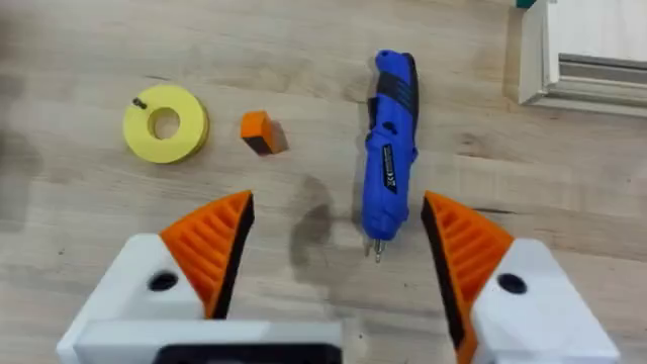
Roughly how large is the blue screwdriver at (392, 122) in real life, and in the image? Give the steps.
True size: about 20.5 cm
Endpoints: (386, 241), (396, 51)
Size in the image = sqrt((396 - 386)^2 + (241 - 51)^2) = 190 px
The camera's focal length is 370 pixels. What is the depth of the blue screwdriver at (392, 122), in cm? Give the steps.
Depth = focal length * true size / size in the image = 370 * 20.5 / 190 = 39.9 cm
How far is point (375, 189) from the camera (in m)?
0.379
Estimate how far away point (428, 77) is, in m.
0.438
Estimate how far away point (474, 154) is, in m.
0.425
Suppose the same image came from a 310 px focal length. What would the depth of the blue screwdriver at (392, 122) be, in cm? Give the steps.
Depth = focal length * true size / size in the image = 310 * 20.5 / 190 = 33.4 cm
